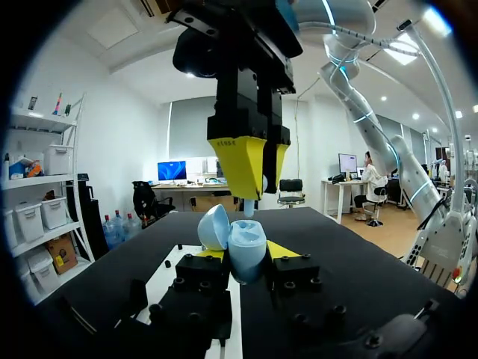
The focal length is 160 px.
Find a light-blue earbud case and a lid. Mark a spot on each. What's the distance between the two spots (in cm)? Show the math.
Light-blue earbud case: pixel (245, 241), depth ≈ 9.6 cm
Lid: pixel (213, 226), depth ≈ 9.4 cm
Gap across the image ≈ 2.2 cm
Depth gap = 9.6 - 9.4 = 0.2 cm
Straight-line distance = √(gap across the image² + depth gap²) = √(2.2² + 0.2²) = 2.2 cm
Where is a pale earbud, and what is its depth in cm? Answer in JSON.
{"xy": [249, 204], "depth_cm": 10.8}
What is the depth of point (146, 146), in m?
2.438
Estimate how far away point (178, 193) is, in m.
2.549
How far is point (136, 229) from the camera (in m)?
1.497
